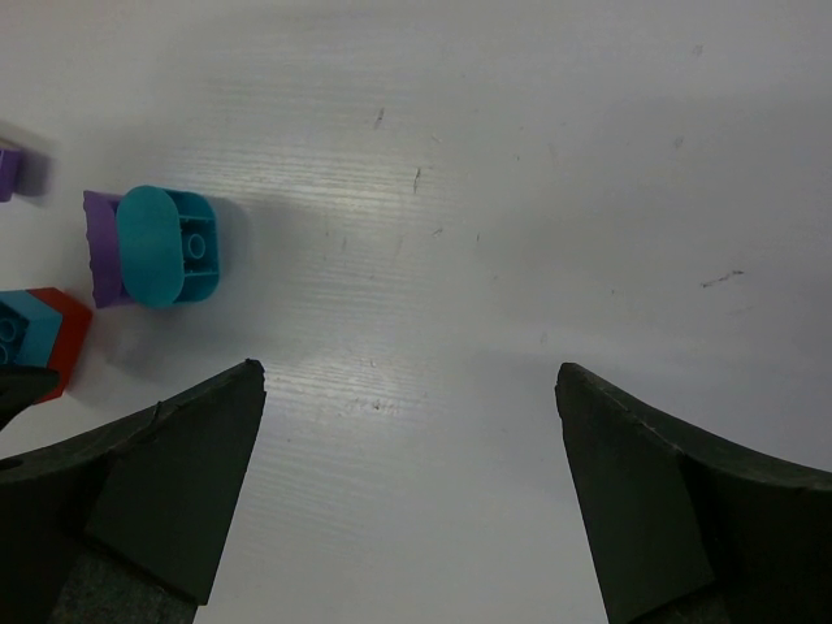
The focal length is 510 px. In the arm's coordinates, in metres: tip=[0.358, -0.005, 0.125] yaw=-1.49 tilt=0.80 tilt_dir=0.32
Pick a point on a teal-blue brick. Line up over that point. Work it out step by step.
Teal-blue brick: at (30, 324)
Going straight down, the gripper lands at: (472, 323)
Error right in the picture: about -0.235 m
Error up in the picture: about -0.001 m
Picture right, in the arm's axes = (cos(yaw), sin(yaw)) = (cos(-1.49), sin(-1.49)) = (0.081, -0.997)
Picture up, in the arm's axes = (-sin(yaw), cos(yaw)) = (0.997, 0.081)
Move = error right * picture right + error up * picture up = -0.235 * (0.081, -0.997) + (-0.001) * (0.997, 0.081) = (-0.020, 0.234) m
New position = tip + move = (0.358, -0.005) + (-0.020, 0.234) = (0.338, 0.229) m
Length of the move = sqrt((-0.020)^2 + 0.234^2) = 0.235 m
Lined up to begin with (within 0.02 m)? 0.235 >= 0.02, so no
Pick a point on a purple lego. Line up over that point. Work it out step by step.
Purple lego: at (99, 204)
Going straight down, the gripper lands at: (472, 323)
Error right in the picture: about -0.193 m
Error up in the picture: about 0.063 m
Picture right, in the arm's axes = (cos(yaw), sin(yaw)) = (cos(-1.49), sin(-1.49)) = (0.081, -0.997)
Picture up, in the arm's axes = (-sin(yaw), cos(yaw)) = (0.997, 0.081)
Move = error right * picture right + error up * picture up = -0.193 * (0.081, -0.997) + 0.063 * (0.997, 0.081) = (0.047, 0.198) m
New position = tip + move = (0.358, -0.005) + (0.047, 0.198) = (0.405, 0.193) m
Length of the move = sqrt(0.047^2 + 0.198^2) = 0.204 m
Lined up to begin with (within 0.02 m)? 0.204 >= 0.02, so no
